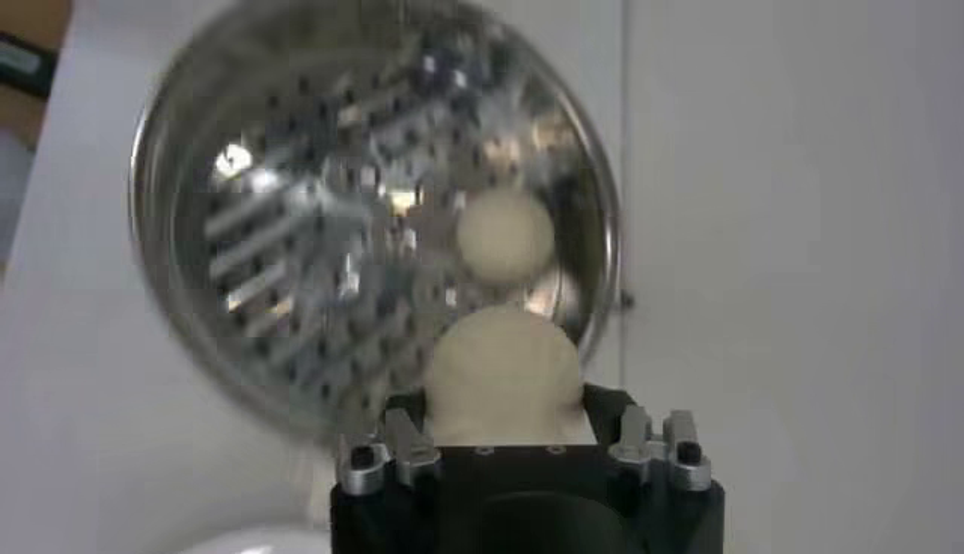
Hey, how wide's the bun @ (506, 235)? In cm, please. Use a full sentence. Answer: The physical width of the bun @ (506, 235) comes out to 7.0 centimeters.
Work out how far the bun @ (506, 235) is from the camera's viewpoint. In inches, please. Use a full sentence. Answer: The camera is separated from the bun @ (506, 235) by 14.2 inches.
